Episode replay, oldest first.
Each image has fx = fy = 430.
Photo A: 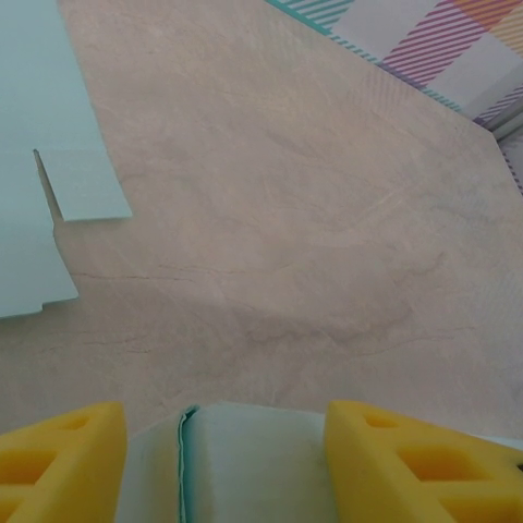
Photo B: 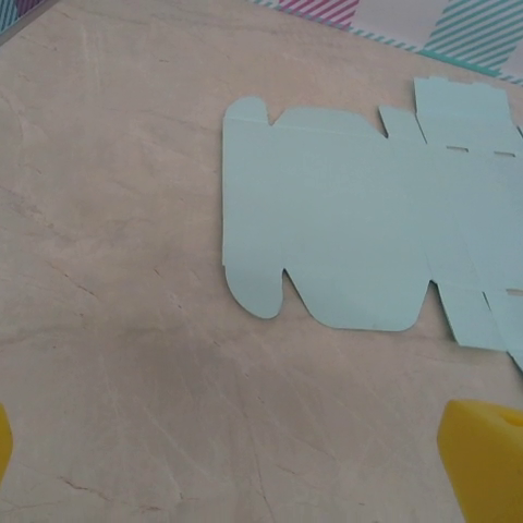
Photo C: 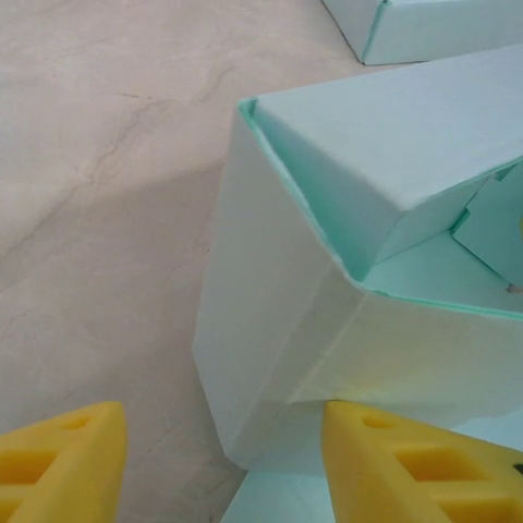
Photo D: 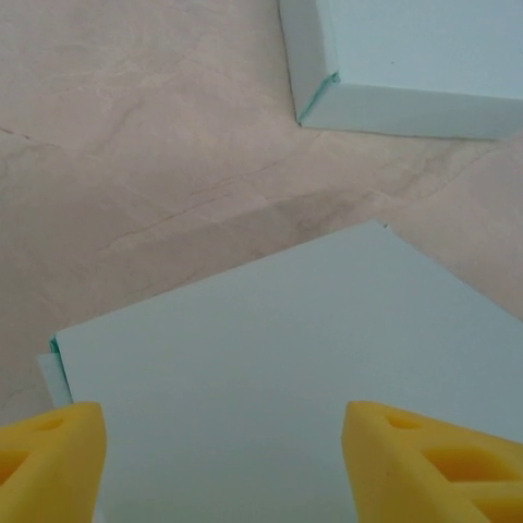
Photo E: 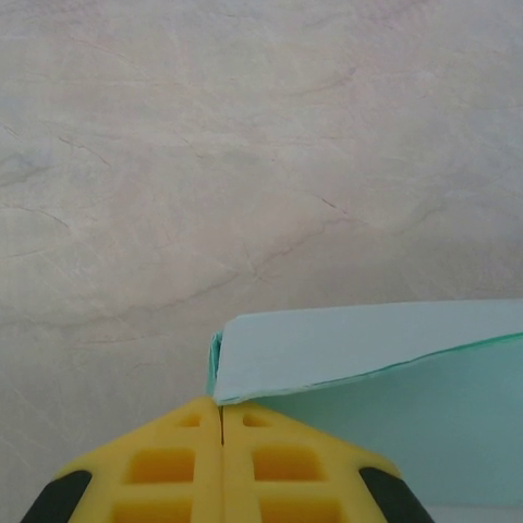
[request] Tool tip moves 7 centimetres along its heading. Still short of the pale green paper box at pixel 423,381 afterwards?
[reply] nope
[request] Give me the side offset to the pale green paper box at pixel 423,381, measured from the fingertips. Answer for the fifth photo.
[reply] right: 6.0 centimetres
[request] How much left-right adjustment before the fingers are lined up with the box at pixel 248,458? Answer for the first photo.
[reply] right: 0.5 centimetres
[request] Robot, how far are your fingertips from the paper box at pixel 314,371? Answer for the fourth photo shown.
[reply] 6.0 centimetres
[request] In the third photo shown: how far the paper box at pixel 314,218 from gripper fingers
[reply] 5.0 centimetres
